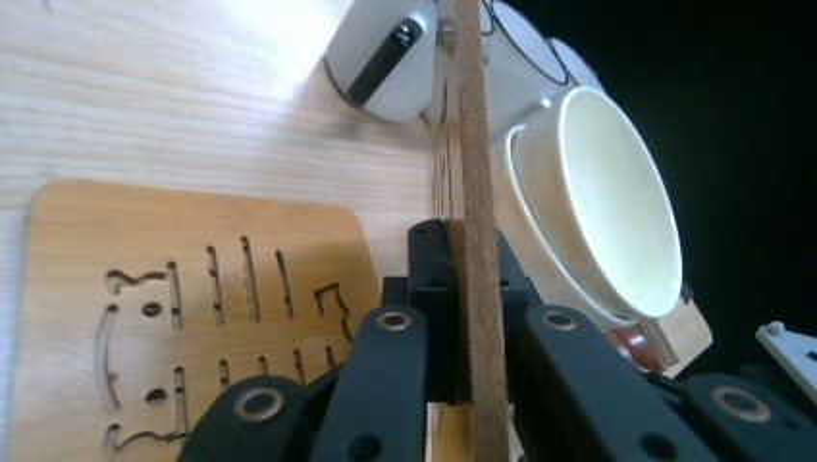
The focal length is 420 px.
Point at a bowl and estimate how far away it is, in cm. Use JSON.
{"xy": [590, 185], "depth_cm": 25.2}
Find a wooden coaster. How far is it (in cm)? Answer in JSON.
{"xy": [197, 291], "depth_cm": 16.5}
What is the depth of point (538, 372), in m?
0.06
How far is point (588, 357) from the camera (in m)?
0.06
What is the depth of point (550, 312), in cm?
7.5
